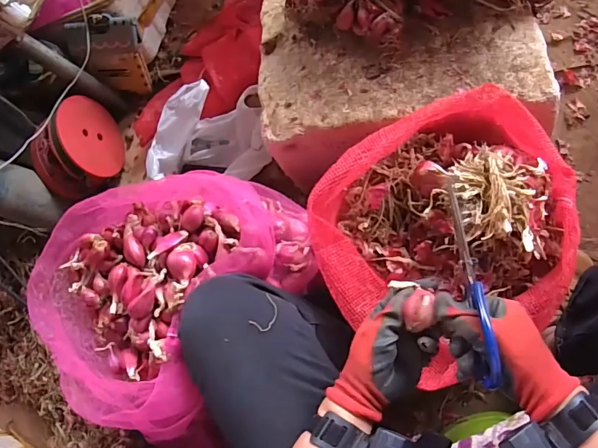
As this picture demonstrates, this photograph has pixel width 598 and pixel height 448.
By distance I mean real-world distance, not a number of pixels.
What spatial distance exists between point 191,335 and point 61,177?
31.47 inches

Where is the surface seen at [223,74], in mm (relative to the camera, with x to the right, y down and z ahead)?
(-196, -378, 1073)

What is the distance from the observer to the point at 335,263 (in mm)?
530

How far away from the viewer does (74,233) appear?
58.5 centimetres

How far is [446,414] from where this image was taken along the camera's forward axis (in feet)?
2.476

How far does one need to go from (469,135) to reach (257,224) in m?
0.316

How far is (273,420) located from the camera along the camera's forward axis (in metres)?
0.411

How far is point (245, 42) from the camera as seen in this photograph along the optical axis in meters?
1.109

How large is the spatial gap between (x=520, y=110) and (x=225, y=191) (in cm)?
40.7

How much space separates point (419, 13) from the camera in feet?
2.006

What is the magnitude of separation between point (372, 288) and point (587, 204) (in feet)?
1.830

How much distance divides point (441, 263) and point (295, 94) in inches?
13.45

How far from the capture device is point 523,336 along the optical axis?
13.37 inches

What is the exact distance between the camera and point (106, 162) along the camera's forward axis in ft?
3.710

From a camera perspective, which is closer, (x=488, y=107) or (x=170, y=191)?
(x=488, y=107)

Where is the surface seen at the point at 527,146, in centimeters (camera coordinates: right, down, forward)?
(29.3, -10.8, 52.2)

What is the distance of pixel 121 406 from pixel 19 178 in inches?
30.83

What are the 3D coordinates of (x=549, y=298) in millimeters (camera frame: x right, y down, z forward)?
(294, 83, 461)

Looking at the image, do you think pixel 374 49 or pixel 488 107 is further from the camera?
pixel 374 49

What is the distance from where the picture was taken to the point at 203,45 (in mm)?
1114
